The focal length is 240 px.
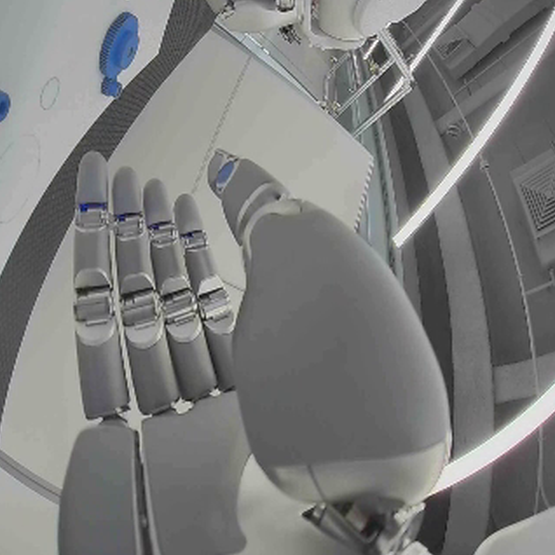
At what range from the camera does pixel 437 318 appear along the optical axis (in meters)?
2.07

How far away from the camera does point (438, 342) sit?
201.5 cm

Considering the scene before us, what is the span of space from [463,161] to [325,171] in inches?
36.92

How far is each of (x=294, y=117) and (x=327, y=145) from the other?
10.21 inches

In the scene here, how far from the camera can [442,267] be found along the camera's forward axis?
214.6 cm

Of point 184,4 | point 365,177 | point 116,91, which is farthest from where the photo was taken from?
point 365,177

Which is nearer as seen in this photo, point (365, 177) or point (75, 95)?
point (75, 95)

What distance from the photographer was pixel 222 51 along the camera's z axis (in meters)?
1.02

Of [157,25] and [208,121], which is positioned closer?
[157,25]

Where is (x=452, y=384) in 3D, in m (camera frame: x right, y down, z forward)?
(1.685, 0.857, 1.858)

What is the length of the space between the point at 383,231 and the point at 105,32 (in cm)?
259.2

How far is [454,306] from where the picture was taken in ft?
6.52

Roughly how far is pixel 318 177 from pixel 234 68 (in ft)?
2.34

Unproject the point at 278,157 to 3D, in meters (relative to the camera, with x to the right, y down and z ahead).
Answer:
(0.009, -0.537, 1.257)

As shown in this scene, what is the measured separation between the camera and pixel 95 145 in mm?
251

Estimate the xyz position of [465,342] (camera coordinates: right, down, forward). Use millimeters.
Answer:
(1765, 530, 1815)

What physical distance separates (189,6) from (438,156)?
2781mm

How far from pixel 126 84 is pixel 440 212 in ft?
9.28

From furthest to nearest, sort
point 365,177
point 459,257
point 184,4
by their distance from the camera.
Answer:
point 459,257
point 365,177
point 184,4

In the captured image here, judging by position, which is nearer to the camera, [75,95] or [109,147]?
[75,95]

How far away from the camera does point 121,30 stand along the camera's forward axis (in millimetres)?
146

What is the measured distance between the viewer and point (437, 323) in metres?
2.06

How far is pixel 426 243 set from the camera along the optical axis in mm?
2260
